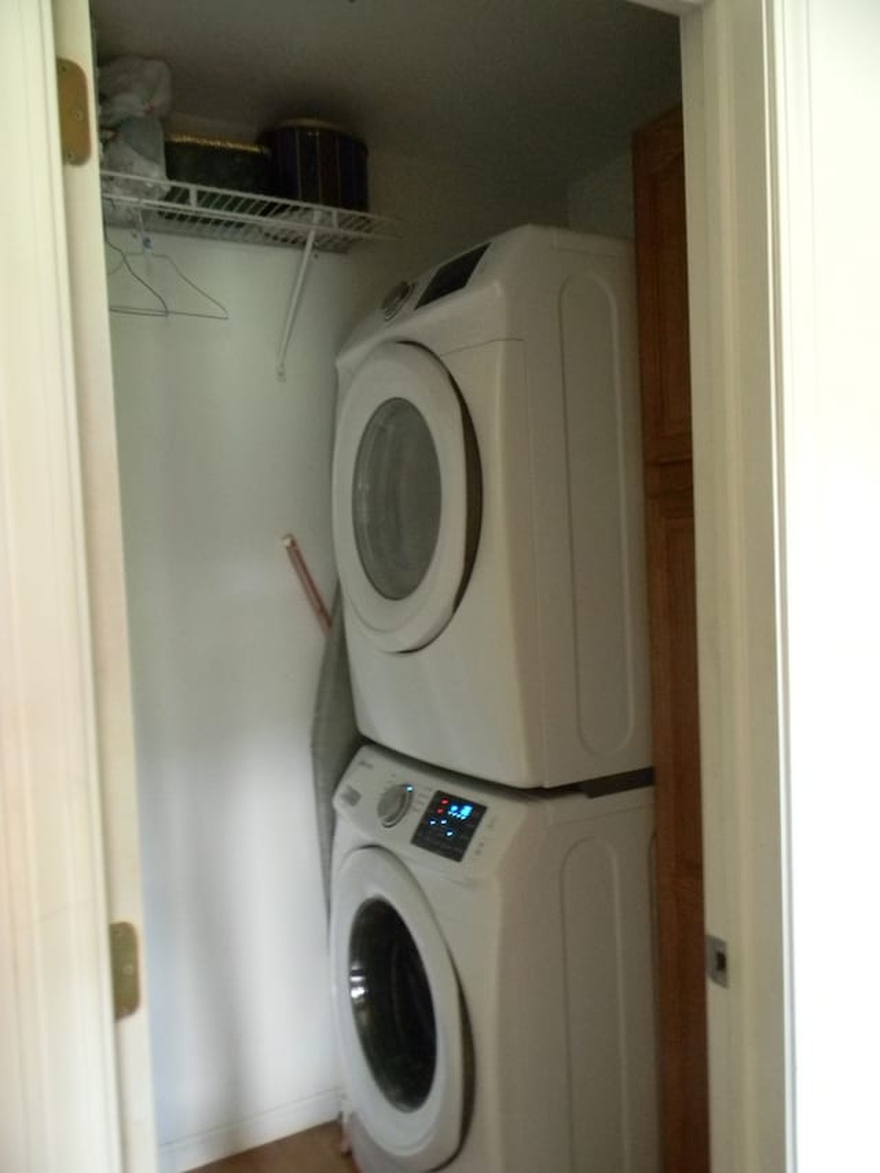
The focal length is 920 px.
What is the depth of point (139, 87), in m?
1.754
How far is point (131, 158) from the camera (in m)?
1.749
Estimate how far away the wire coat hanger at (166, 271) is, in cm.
201.8
